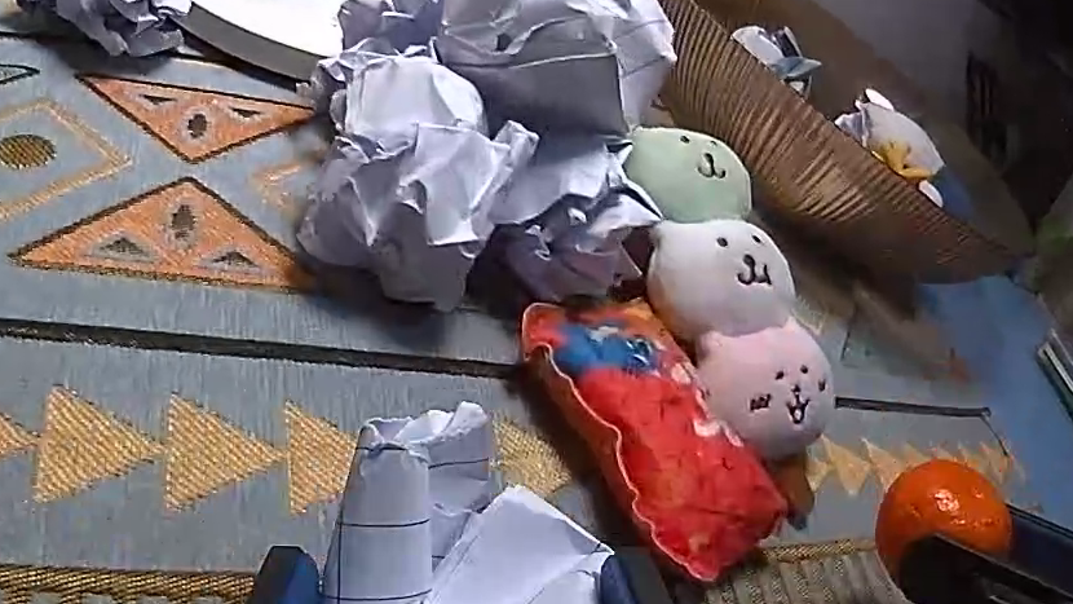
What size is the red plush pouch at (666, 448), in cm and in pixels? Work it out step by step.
Physical size ≈ 8.1 cm
Endpoints: (569, 310), (743, 557)
Size in pixels = sqrt((743 - 569)^2 + (557 - 310)^2) = 302 px
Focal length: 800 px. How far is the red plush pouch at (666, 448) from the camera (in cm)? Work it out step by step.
Depth = focal length * physical size / size in pixels = 800 * 8.1 / 302 = 21.5 cm
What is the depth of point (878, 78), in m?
0.454
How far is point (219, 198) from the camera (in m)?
0.214
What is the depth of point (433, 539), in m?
0.116
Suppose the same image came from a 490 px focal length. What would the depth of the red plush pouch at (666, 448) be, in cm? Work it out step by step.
Depth = focal length * physical size / size in pixels = 490 * 8.1 / 302 = 13.1 cm
